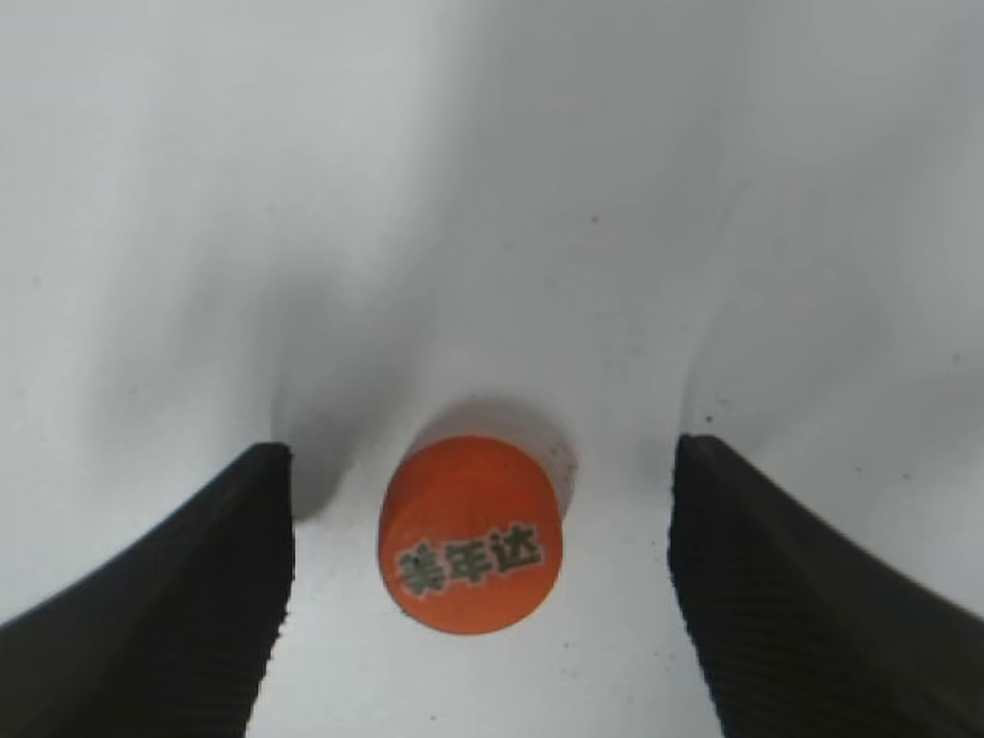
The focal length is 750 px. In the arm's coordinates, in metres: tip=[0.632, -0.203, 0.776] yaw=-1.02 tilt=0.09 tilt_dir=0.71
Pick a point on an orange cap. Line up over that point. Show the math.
Orange cap: pixel (469, 526)
Where the gripper would land: (488, 498)
Gap right in the picture ~ -0.003 m
Gap up in the picture ~ 0.004 m
Picture right, in the arm's axes = (cos(yaw), sin(yaw)) = (cos(-1.02), sin(-1.02)) = (0.523, -0.852)
Picture up, in the arm's axes = (-sin(yaw), cos(yaw)) = (0.852, 0.523)
Move = gap right * picture right + gap up * picture up = -0.003 * (0.523, -0.852) + 0.004 * (0.852, 0.523) = (0.002, 0.005) m
New position = tip + move = (0.632, -0.203) + (0.002, 0.005) = (0.634, -0.198) m
Length of the move = sqrt(0.002**2 + 0.005**2) = 0.005 m
Lined up to begin with (within 0.02 m)? 0.005 < 0.02, so yes
